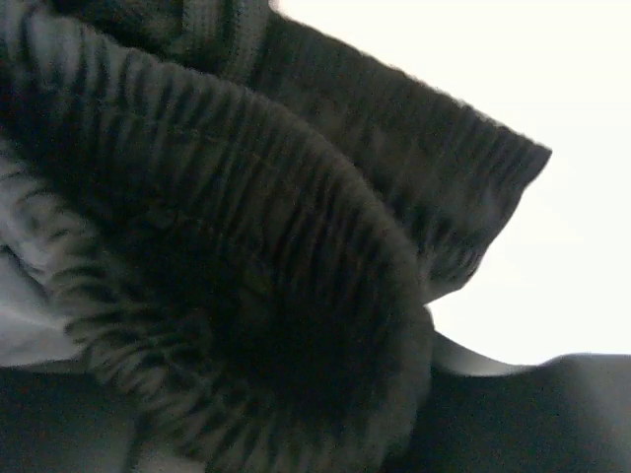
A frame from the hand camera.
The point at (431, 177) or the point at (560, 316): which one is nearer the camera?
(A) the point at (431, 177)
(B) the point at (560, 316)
A
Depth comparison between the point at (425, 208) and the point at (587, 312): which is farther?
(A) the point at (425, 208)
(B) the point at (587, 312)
B
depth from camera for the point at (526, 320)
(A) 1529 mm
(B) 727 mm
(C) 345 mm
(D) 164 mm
D
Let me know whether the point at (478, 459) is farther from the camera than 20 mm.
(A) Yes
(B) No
A
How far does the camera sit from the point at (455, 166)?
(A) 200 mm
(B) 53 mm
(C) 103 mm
C
